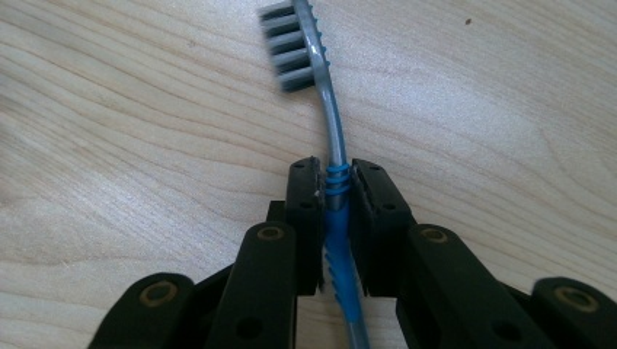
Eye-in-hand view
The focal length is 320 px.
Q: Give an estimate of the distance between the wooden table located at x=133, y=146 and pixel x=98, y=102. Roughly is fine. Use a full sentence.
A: Going straight from the wooden table located at x=133, y=146 to pixel x=98, y=102 covers 2 cm.
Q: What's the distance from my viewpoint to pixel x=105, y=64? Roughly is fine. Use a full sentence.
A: In this image, the depth of pixel x=105, y=64 is roughly 11 cm.
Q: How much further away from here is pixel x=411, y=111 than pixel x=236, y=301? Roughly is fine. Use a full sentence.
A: The extra depth of pixel x=411, y=111 over pixel x=236, y=301 is 6 cm.
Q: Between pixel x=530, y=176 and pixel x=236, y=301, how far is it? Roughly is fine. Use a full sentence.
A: A string stretched from pixel x=236, y=301 to pixel x=530, y=176 would measure 11 cm.
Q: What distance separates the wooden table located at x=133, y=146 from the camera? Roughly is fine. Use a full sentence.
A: As far as I can tell, the wooden table located at x=133, y=146 is 11 cm from the camera.
